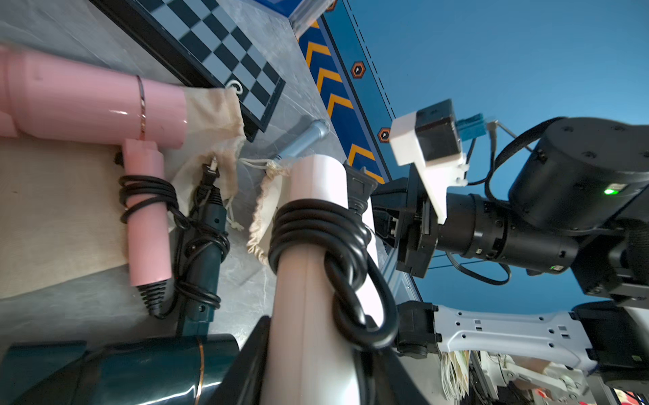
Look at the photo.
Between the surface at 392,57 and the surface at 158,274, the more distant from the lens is the surface at 392,57.
